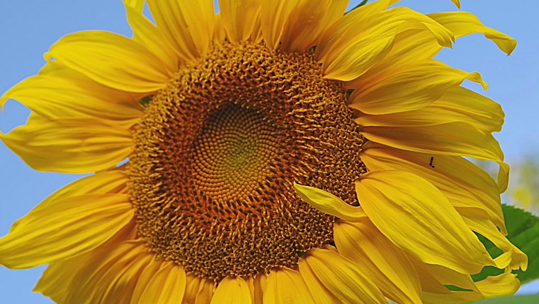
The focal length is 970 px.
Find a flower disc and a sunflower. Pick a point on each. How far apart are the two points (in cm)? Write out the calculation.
Flower disc: at (242, 161), depth ≈ 43.2 cm
Sunflower: at (257, 166), depth ≈ 42.8 cm
Offset across the image ≈ 0.7 cm
Depth offset = 43.2 - 42.8 = 0.4 cm
Straight-line distance = √(offset across the image² + depth offset²) = √(0.7² + 0.4²) = 0.8 cm
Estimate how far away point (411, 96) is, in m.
0.385
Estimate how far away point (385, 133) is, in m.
0.402
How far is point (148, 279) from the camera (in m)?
0.424
